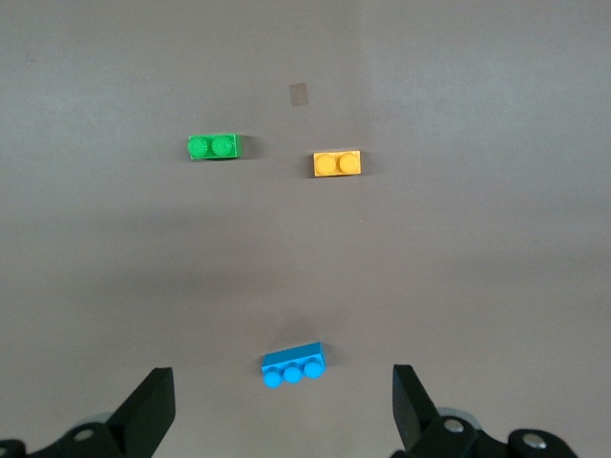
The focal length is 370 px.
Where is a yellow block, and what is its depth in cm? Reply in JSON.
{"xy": [329, 162], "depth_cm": 49.5}
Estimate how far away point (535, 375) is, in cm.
59.9
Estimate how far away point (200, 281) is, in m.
0.577
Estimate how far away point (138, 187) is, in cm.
54.8
